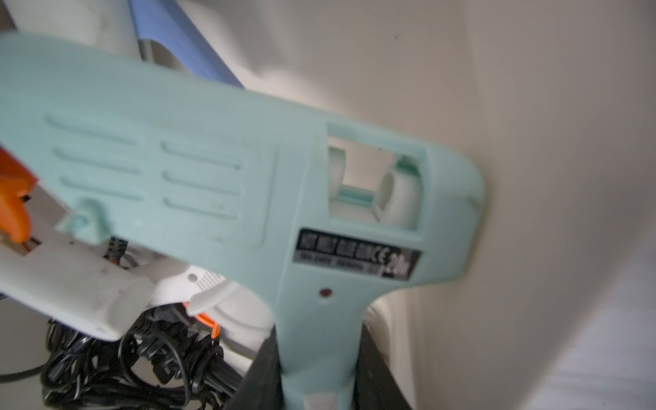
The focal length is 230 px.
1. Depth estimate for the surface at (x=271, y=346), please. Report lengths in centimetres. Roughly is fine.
That's 8 cm.
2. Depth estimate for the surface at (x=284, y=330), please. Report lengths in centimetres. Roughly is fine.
That's 6 cm.
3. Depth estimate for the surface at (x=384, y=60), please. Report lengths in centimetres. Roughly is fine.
That's 9 cm.
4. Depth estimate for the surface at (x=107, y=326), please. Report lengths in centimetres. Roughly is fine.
That's 9 cm.
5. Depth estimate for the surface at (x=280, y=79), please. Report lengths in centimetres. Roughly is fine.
That's 10 cm.
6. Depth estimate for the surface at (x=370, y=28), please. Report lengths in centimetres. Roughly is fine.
That's 8 cm.
